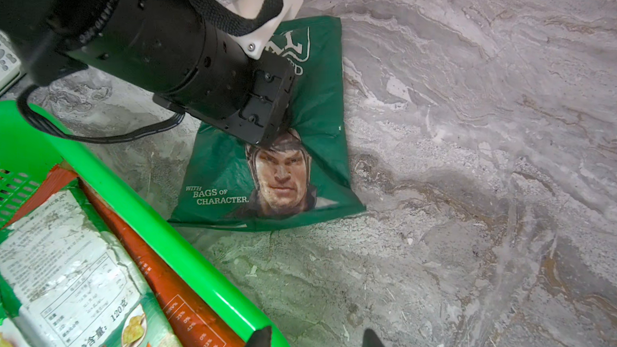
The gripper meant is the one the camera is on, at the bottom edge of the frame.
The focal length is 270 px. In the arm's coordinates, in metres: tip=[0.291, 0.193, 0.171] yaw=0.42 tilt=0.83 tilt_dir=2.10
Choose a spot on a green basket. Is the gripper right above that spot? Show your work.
Green basket: pixel (4, 157)
Spot straight below the gripper: (336, 315)
Gap right in the image ~ -0.309 m
Gap up in the image ~ 0.126 m
Image right, in the arm's axes = (cos(yaw), sin(yaw)) = (cos(0.42), sin(0.42)) = (0.913, 0.408)
Image up, in the arm's axes = (-sin(yaw), cos(yaw)) = (-0.408, 0.913)
Move = gap right * image right + gap up * image up = -0.309 * (0.913, 0.408) + 0.126 * (-0.408, 0.913) = (-0.334, -0.011) m
Target = tip + move = (0.291, 0.193) + (-0.334, -0.011) = (-0.043, 0.182) m
Length of the move = sqrt((-0.334)**2 + (-0.011)**2) = 0.334 m
Lined up (within 0.02 m)? 0.334 >= 0.02, so no
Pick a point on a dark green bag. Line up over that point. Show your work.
Dark green bag: pixel (250, 188)
Spot straight below the gripper: (336, 315)
Gap right in the image ~ -0.084 m
Gap up in the image ~ 0.109 m
Image right, in the arm's axes = (cos(yaw), sin(yaw)) = (cos(0.42), sin(0.42)) = (0.913, 0.408)
Image up, in the arm's axes = (-sin(yaw), cos(yaw)) = (-0.408, 0.913)
Move = gap right * image right + gap up * image up = -0.084 * (0.913, 0.408) + 0.109 * (-0.408, 0.913) = (-0.121, 0.065) m
Target = tip + move = (0.291, 0.193) + (-0.121, 0.065) = (0.170, 0.258) m
Length of the move = sqrt((-0.121)**2 + 0.065**2) = 0.137 m
Lined up before the move (within 0.02 m)? 0.137 >= 0.02, so no
